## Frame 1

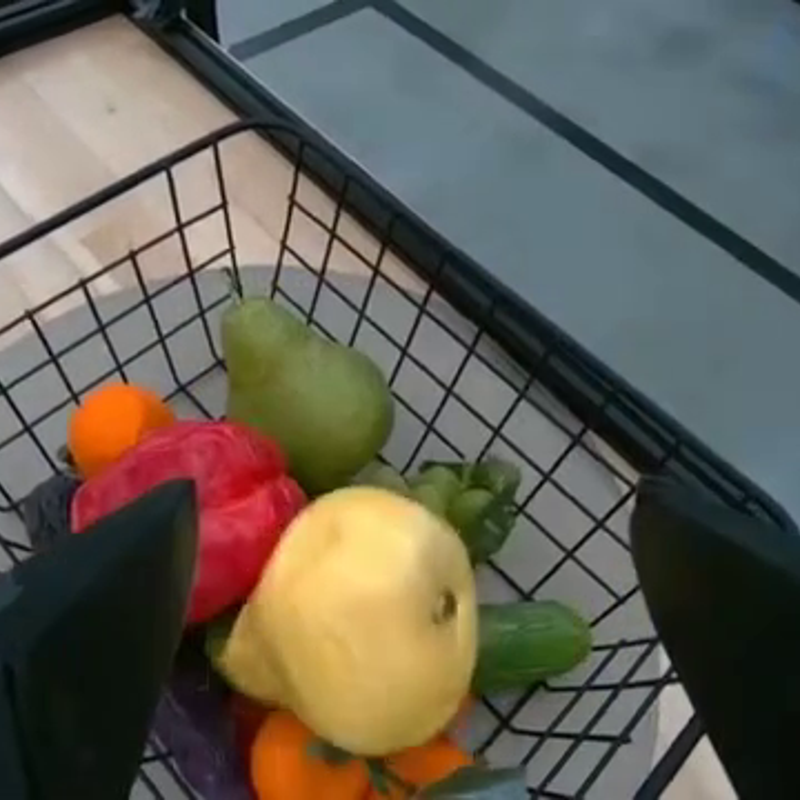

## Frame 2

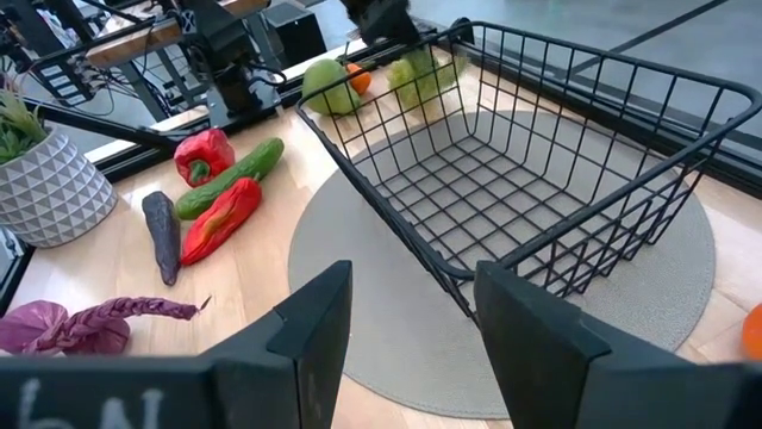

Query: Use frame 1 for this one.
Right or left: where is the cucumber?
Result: right
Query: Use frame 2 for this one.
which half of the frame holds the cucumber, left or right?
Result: left
